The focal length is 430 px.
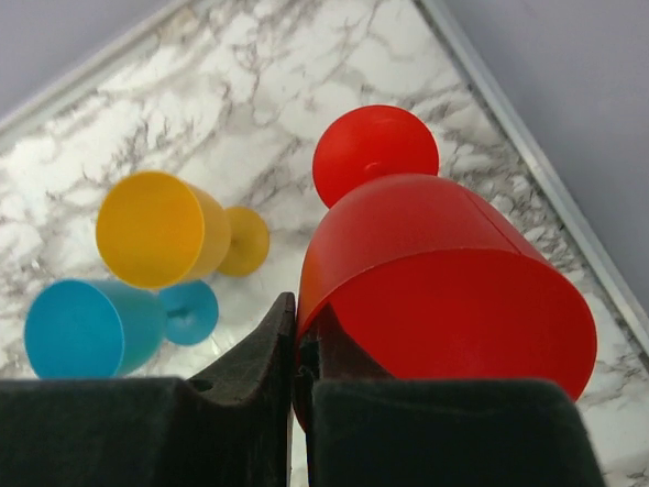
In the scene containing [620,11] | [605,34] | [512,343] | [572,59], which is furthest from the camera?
[572,59]

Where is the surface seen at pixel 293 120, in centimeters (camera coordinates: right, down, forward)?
(-3.3, -13.0, 45.8)

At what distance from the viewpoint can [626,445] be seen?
39.1cm

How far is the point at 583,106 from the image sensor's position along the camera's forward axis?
13.81 inches

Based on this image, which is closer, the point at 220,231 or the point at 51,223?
the point at 220,231

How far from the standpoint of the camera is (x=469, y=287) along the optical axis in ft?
0.536

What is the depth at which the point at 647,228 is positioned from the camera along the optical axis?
0.356 meters

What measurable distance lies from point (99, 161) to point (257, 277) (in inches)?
9.14

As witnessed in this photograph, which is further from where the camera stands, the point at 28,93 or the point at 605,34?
the point at 28,93

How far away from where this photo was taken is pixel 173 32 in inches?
19.21

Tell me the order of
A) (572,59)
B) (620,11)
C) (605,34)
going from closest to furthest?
(620,11)
(605,34)
(572,59)

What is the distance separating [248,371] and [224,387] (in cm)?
1.0

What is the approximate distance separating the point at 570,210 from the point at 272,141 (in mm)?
304

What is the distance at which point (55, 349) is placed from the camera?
0.320m

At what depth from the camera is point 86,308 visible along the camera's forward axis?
333 millimetres

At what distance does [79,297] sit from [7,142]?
317 millimetres

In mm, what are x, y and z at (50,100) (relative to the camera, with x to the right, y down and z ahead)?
(-326, -170, 509)

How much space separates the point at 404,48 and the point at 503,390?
1.527 ft

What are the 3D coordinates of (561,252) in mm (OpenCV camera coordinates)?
(225, 8, 409)

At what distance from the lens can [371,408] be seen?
0.033m

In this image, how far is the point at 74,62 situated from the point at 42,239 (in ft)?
0.692

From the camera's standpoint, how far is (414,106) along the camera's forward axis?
43.9cm

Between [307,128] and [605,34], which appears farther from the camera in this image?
[307,128]
